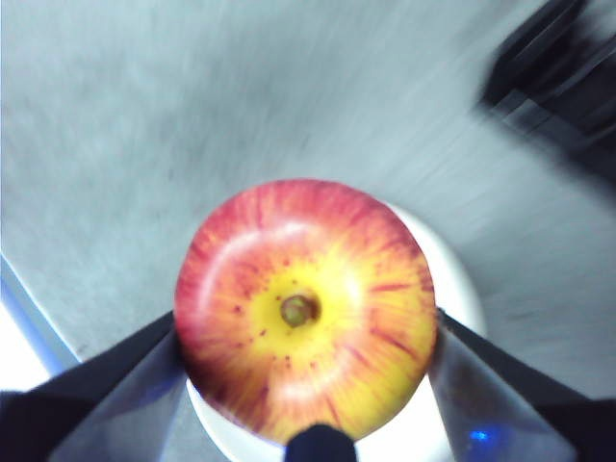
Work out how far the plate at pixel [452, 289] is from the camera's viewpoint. 303 mm
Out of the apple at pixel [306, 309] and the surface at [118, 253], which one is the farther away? The surface at [118, 253]
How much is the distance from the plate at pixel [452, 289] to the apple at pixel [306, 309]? 229 mm
